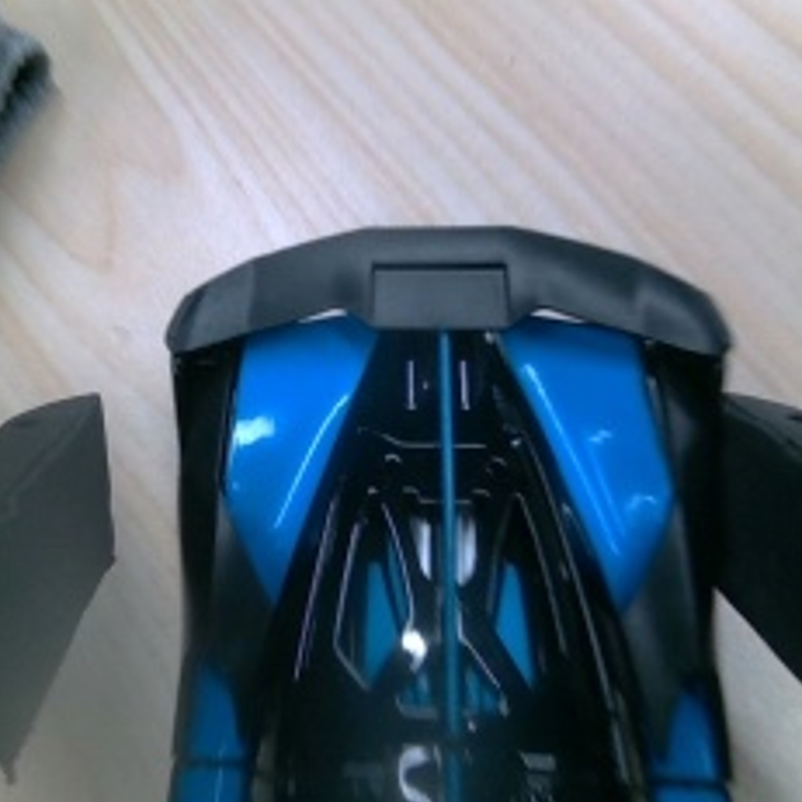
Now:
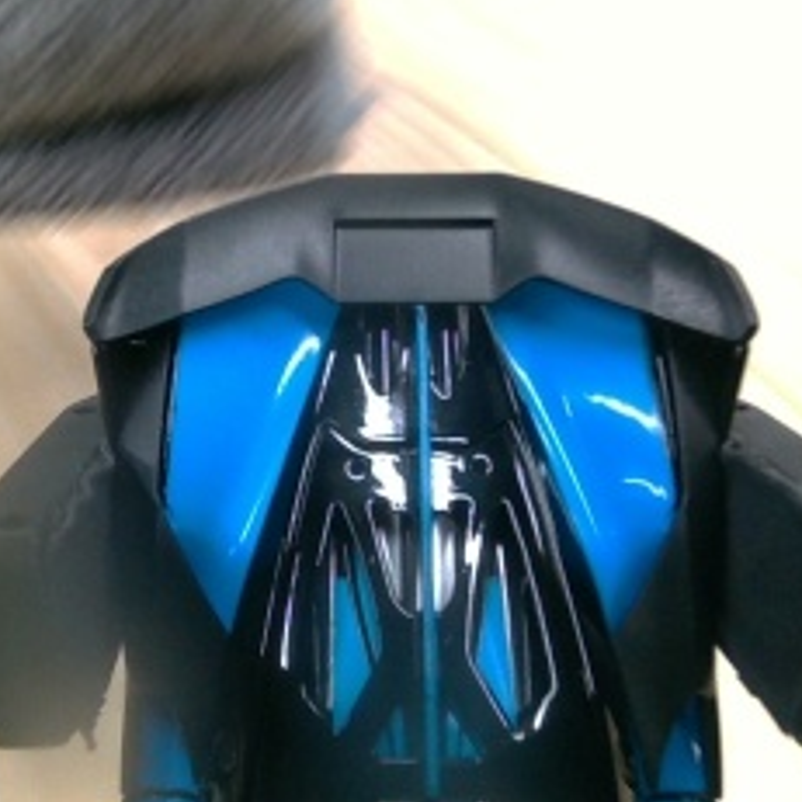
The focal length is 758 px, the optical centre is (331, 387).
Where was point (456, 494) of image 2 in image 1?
moved
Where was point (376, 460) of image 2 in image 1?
moved
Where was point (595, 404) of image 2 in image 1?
moved
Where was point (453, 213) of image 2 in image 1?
moved
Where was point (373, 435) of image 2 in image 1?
moved
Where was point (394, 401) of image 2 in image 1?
moved
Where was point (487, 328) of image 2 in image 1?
moved
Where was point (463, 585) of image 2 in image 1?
moved
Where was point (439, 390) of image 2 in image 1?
moved
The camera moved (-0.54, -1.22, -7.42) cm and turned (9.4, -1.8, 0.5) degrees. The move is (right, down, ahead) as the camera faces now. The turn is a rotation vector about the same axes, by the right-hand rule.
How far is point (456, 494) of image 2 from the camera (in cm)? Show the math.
In image 1: it moved, so can't triangulate
Depth by eye ≈ 7.2 cm
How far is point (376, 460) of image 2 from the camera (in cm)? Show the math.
In image 1: it moved, so can't triangulate
Depth by eye ≈ 7.4 cm
